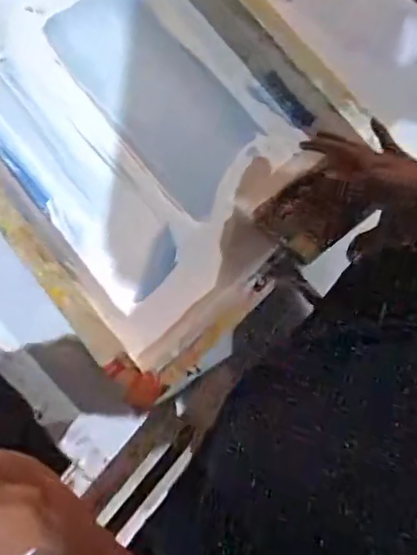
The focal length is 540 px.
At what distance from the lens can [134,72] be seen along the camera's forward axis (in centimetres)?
66.1

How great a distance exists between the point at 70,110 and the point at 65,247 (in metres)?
0.175

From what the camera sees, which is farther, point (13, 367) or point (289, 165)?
point (289, 165)

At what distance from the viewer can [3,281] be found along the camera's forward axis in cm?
61.8

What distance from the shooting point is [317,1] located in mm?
766

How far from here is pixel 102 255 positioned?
644mm

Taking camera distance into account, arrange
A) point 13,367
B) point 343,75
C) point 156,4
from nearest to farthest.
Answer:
point 13,367 → point 156,4 → point 343,75

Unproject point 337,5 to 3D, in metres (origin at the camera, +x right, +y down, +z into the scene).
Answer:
(0.196, -0.406, 0.775)

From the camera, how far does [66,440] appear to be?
615 mm

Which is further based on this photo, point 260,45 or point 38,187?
point 260,45

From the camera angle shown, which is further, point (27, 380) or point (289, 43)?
point (289, 43)

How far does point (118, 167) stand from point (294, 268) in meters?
0.240

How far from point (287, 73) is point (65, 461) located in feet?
1.791

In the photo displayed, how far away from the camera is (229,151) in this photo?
2.259 ft

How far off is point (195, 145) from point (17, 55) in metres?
0.258

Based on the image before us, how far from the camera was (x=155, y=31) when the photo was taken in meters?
0.681

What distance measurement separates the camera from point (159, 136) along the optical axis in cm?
66.9

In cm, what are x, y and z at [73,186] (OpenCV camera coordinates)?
(-16.5, -11.0, 63.3)

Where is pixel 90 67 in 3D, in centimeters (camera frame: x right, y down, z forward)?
(-15.0, -27.0, 64.5)

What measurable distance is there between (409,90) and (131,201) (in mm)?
444

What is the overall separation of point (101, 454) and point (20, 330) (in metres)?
0.159

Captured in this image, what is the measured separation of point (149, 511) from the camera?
0.597 m

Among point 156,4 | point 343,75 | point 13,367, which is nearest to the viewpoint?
point 13,367
